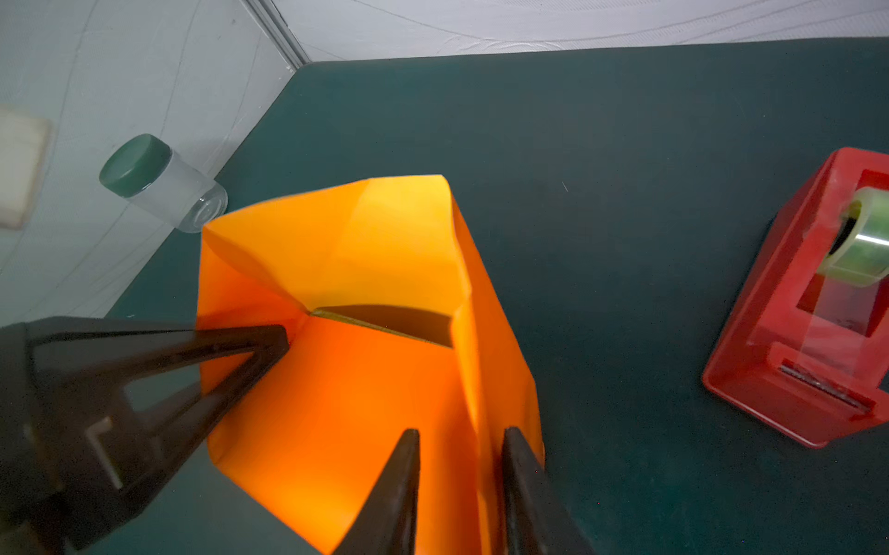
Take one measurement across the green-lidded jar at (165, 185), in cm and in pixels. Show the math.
Physical size: about 7.9 cm
Opposite edges: (148, 213), (182, 160)
Size in the image = sqrt((182 - 148)^2 + (213 - 160)^2) = 63 px
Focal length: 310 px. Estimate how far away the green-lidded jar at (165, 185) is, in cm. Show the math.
Distance = focal length * physical size / size in the image = 310 * 7.9 / 63 = 38.9 cm
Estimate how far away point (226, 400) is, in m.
0.143
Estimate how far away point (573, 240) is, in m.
0.288
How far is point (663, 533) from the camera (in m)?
0.186
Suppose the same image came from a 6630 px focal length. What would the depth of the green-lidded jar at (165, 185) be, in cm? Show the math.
Distance = focal length * physical size / size in the image = 6630 * 7.9 / 63 = 831.4 cm
